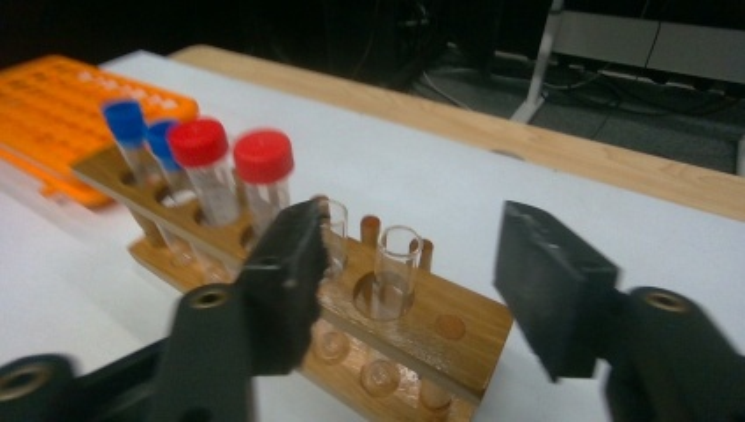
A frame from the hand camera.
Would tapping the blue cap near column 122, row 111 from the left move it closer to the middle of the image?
Yes

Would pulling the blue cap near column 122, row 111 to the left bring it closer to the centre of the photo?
No

